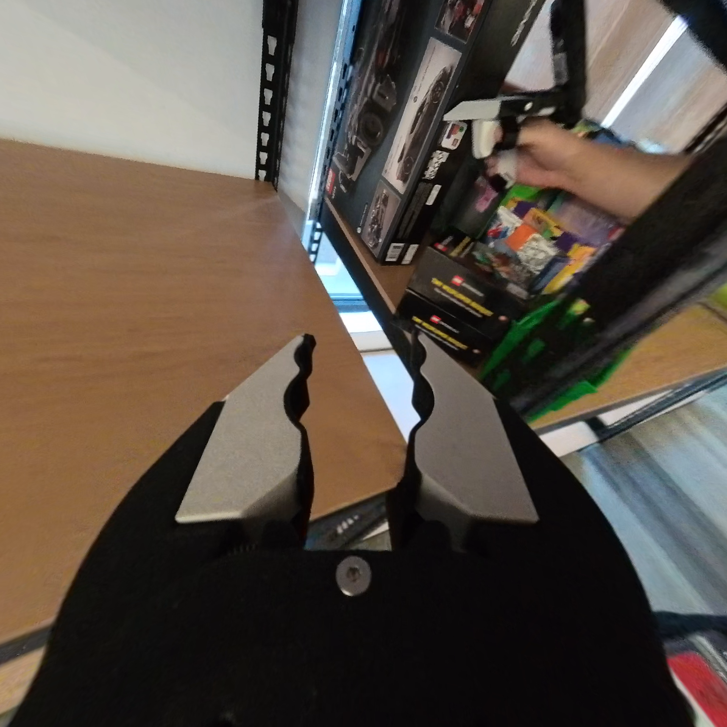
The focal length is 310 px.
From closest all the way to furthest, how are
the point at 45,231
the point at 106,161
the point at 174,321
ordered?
1. the point at 174,321
2. the point at 45,231
3. the point at 106,161

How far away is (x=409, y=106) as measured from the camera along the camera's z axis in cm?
40.3

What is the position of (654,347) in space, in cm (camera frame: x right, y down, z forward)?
(63.9, -3.6, 66.9)

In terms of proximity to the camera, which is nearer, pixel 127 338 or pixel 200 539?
pixel 200 539

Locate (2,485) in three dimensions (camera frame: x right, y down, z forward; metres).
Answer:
(-0.229, 0.077, 0.194)

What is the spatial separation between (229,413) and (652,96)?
1.280 meters

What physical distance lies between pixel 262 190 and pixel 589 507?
0.653 m

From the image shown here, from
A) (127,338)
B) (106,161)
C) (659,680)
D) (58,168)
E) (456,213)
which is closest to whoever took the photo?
(659,680)

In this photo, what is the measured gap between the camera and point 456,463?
73mm

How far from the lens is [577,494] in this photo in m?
0.066

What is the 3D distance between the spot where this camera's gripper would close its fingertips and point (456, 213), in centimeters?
56.3

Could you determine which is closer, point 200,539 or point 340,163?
point 200,539

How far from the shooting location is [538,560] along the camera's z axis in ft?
0.181

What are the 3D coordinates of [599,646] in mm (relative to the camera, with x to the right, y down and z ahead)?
(35, 42, 45)

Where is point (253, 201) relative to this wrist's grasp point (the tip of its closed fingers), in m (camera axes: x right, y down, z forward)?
(-0.189, -0.266, 0.374)

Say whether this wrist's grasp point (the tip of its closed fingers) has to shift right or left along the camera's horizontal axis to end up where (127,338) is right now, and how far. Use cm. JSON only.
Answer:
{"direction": "left", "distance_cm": 22.0}

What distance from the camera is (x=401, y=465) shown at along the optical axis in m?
0.291

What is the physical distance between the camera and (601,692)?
3.9 cm

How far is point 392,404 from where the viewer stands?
3.534 ft

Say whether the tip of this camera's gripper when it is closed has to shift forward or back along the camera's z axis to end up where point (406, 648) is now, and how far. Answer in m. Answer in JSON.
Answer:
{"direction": "back", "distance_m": 0.110}

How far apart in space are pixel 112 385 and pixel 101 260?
17.5cm

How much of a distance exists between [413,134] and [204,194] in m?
0.335

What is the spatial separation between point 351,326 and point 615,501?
4.190ft

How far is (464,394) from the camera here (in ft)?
0.311

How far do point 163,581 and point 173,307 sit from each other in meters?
0.335

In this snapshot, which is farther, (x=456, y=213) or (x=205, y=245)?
(x=456, y=213)

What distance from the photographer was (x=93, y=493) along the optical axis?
0.205 metres
